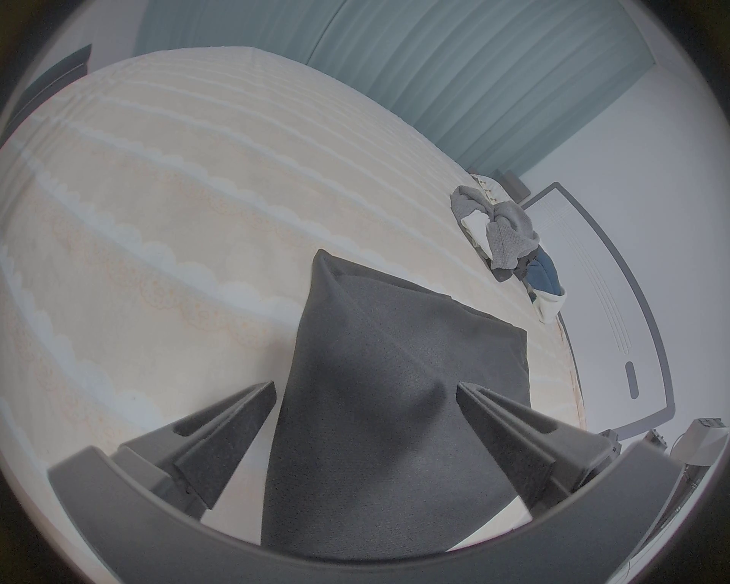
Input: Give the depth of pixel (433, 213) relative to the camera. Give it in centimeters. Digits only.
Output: 30.9
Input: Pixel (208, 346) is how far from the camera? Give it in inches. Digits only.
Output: 3.2
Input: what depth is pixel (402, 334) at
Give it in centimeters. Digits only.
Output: 13.5
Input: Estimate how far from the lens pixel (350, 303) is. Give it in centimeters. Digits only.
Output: 11.8
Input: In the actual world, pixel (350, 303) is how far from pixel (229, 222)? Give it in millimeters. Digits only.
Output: 101
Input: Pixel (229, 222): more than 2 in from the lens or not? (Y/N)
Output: Y.
